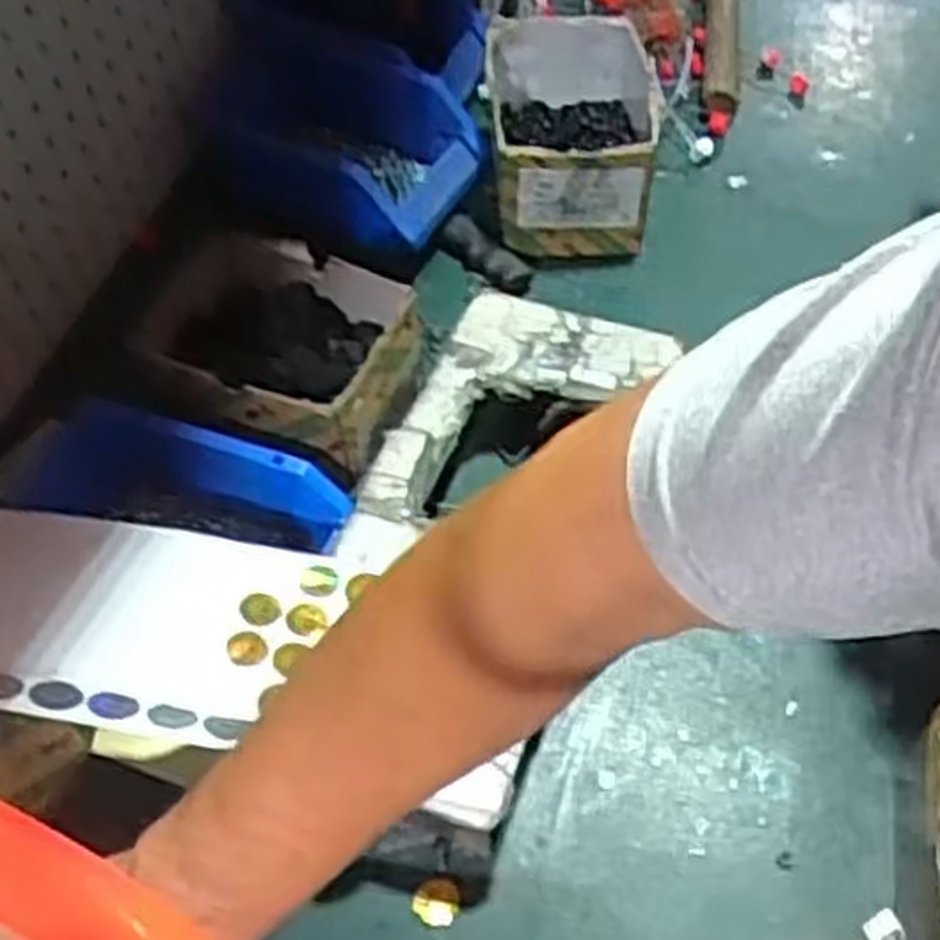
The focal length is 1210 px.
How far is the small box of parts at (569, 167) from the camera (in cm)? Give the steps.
Edges: (573, 15), (573, 262)
Actual span ≈ 18.0 cm
Span in pixels = 262 - 15 = 247 px
Distance = focal length * actual span / span in pixels = 1210 * 18.0 / 247 = 88.2 cm
